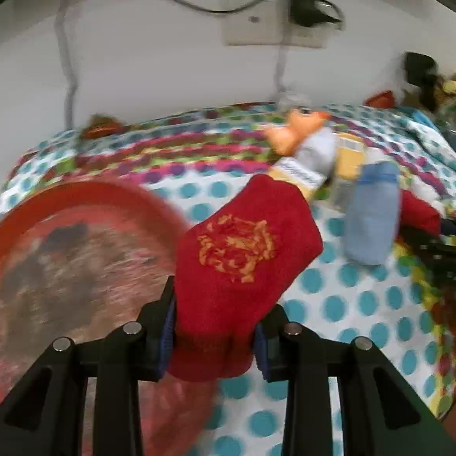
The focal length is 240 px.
Query: The round red tray seen at 59,261 would linger in the frame longest under a pan in which direction, left or right?
Result: left
Query: Splitting the photo down the middle, which half would be safe to throw away if the part of the round red tray seen at 59,261 is needed, left or right?
Result: right
